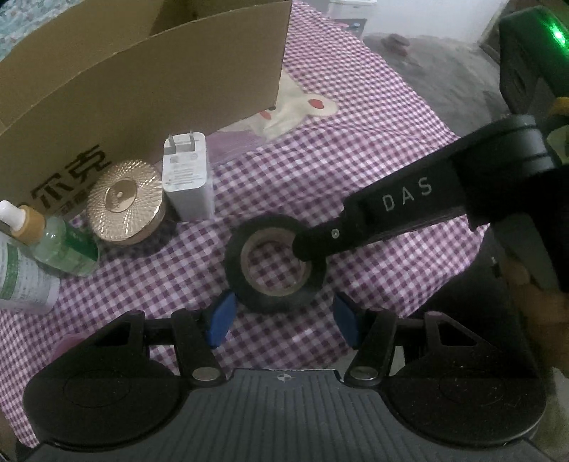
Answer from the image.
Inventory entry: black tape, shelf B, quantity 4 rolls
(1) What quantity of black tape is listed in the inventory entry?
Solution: 4 rolls
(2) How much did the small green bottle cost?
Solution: The photo doesn't show what the green bottle cost.
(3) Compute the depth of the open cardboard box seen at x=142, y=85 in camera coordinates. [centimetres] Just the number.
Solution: 12.5
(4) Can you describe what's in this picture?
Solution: A black gripper reaches toward a black ring-shaped roll on a checked cloth, with a cardboard box, small bottles and other containers nearby.
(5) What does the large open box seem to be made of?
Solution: Brown cardboard
